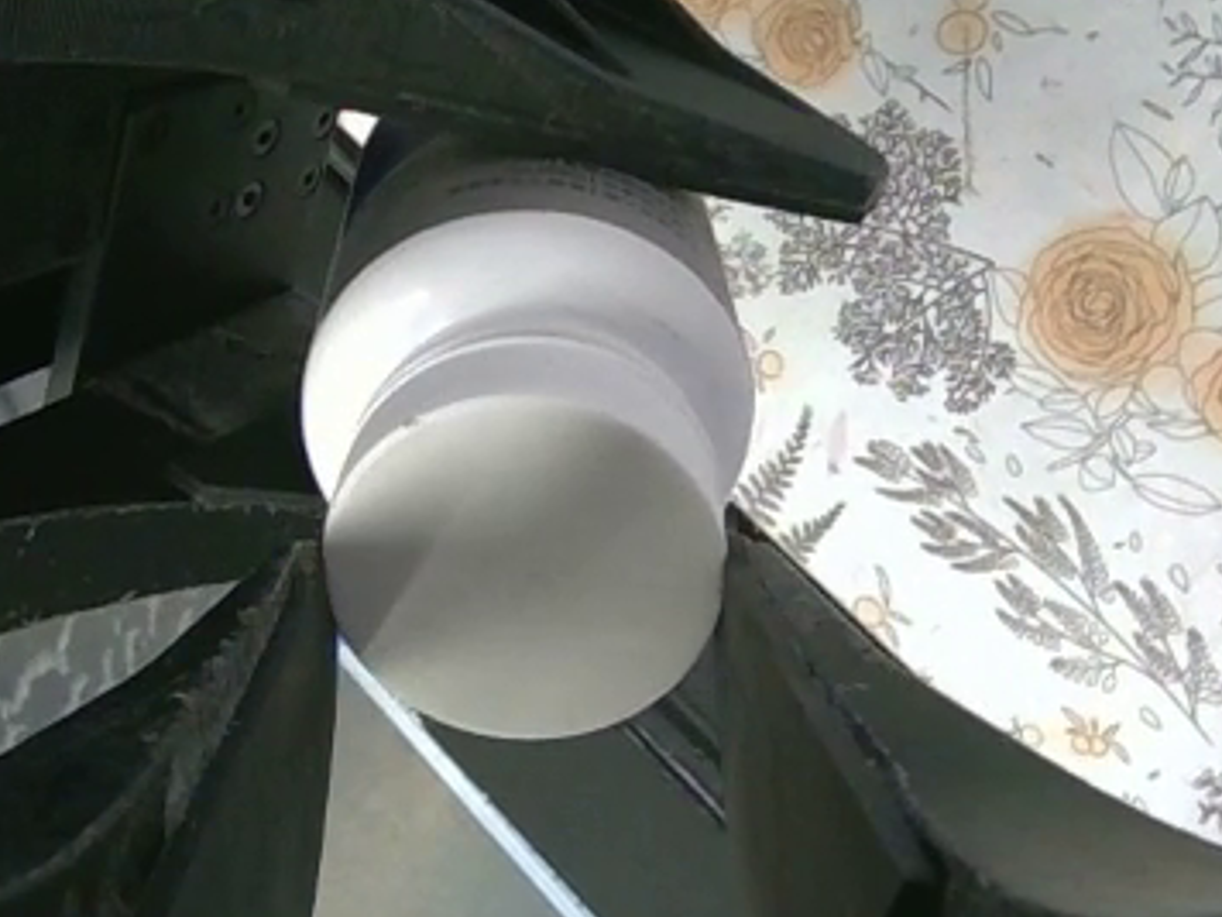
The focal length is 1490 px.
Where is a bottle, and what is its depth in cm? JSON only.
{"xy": [523, 410], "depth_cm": 13.3}
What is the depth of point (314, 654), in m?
0.11
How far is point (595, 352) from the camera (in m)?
0.14
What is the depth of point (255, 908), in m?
0.09
